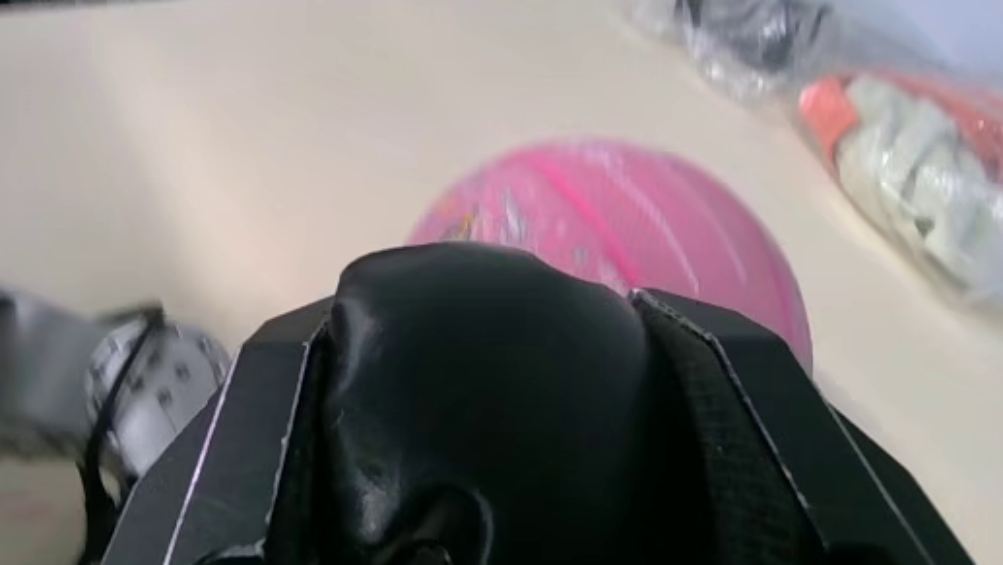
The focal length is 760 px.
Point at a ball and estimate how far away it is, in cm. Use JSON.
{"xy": [621, 216], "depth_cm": 26.5}
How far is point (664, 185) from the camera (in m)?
0.278
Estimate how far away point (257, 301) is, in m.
0.454
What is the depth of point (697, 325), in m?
0.078
